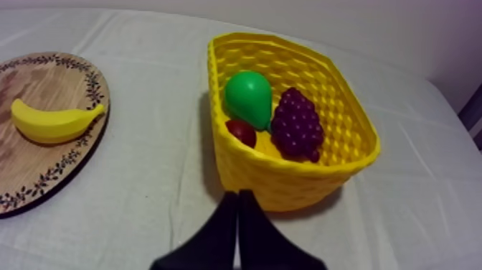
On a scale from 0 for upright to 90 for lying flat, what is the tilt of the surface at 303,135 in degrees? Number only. 52
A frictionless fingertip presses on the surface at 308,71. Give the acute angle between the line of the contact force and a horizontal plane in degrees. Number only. 9
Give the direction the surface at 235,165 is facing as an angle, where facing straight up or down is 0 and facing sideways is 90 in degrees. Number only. 80
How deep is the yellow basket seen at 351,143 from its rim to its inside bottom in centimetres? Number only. 10.2
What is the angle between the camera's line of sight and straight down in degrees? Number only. 44
